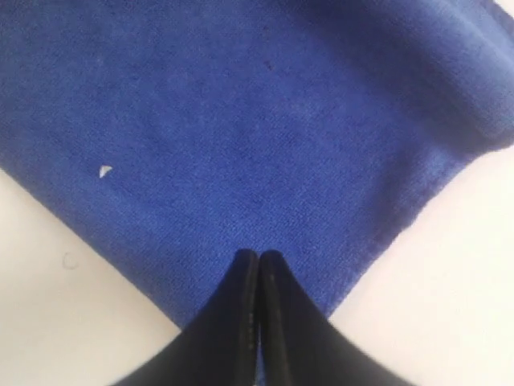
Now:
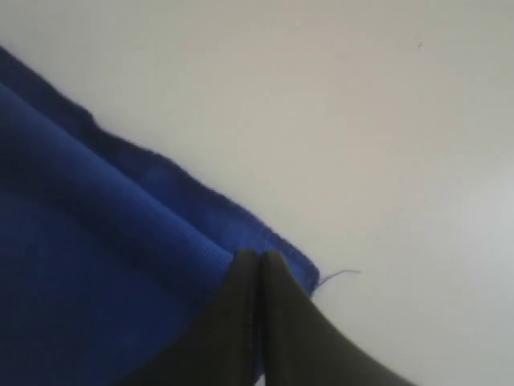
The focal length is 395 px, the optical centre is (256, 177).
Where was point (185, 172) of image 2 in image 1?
out of view
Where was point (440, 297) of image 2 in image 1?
out of view
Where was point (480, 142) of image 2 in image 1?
out of view
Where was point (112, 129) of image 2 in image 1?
out of view
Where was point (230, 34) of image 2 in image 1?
out of view
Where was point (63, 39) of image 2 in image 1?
out of view
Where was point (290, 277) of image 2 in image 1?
on the gripper
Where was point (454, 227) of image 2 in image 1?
out of view
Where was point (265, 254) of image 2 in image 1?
on the gripper
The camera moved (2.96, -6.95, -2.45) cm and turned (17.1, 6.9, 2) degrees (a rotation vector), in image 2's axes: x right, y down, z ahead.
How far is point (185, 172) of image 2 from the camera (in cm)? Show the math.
Same point in image 1: out of view, so can't triangulate
Depth by eye ~ 19.9 cm
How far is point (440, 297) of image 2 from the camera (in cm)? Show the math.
Same point in image 1: out of view, so can't triangulate
Depth by eye ~ 19.9 cm
